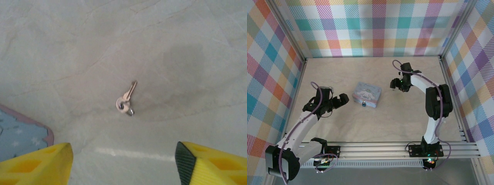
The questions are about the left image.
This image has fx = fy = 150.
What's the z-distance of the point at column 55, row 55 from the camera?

About 150 mm

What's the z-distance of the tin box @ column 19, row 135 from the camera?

About 151 mm

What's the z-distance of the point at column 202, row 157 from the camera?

About 70 mm

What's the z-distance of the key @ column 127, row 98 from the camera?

About 132 mm

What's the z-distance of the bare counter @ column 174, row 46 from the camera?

About 112 mm

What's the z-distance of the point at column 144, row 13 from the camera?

About 114 mm

